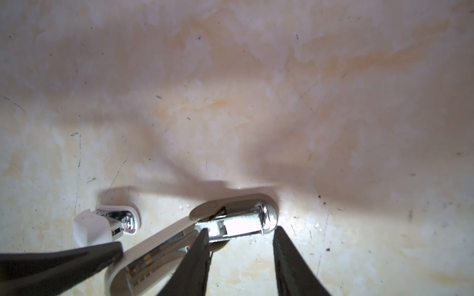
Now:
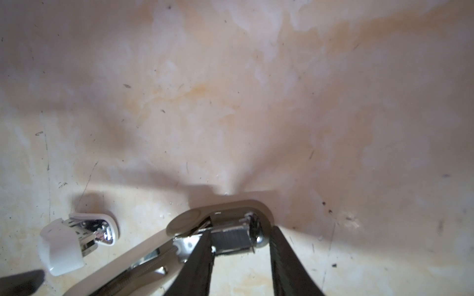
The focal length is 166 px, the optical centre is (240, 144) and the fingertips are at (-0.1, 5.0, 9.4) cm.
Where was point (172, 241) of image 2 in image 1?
[194, 225]
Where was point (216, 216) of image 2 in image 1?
[231, 206]
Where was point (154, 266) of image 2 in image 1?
[180, 245]
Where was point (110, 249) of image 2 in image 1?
[130, 238]
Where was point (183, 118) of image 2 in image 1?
[205, 125]
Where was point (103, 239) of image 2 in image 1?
[126, 228]
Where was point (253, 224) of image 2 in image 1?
[261, 212]
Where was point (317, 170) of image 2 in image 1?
[314, 169]
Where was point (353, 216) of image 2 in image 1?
[343, 208]
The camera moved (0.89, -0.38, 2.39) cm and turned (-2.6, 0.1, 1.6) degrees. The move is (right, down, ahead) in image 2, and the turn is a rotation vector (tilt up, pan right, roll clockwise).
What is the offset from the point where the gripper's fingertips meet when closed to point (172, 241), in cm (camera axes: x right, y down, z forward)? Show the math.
Match in image 1: (194, 225)
Lens distortion: small
Without the rotation = (194, 225) rotated by (2.6, -0.1, -1.6) degrees = (197, 217)
Parallax in x = 197 - 172 = 25 px
Pixels from centre = 197 - 240 = -43 px
Depth = (focal length · move right - pixels from centre · move ahead) / parallax = (166 · 0.89 - (-43) · 2.39) / 25 = (147.74 - (-102.77)) / 25 = 250.51 / 25 = 10.0 cm
Right of the camera ≈ -4.1 cm
Down from the camera ≈ 5.5 cm
Offset = (right, down, depth) - fingertips = (-4.1, 5.5, 10.0) - (-0.1, 5.0, 9.4) = (-4.0, 0.5, 0.6) cm
If I closed now, would that point be between the fingertips? maybe
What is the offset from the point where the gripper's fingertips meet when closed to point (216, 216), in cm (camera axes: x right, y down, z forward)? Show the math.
Match in image 1: (231, 206)
Lens distortion: small
Without the rotation = (231, 206) rotated by (2.6, -0.1, -1.6) degrees = (232, 198)
Parallax in y = 198 - 216 = -18 px
Pixels from centre = 198 - 144 = 54 px
Depth = (focal length · move down - pixels from centre · move ahead) / parallax = (166 · (-0.38) - 54 · 2.39) / (-18) = (-63.08 - 129.06) / (-18) = -192.14 / (-18) = 10.7 cm
Right of the camera ≈ -1.5 cm
Down from the camera ≈ 4.4 cm
Offset = (right, down, depth) - fingertips = (-1.5, 4.4, 10.7) - (-0.1, 5.0, 9.4) = (-1.4, -0.6, 1.3) cm
If I closed now, would that point be between the fingertips? maybe
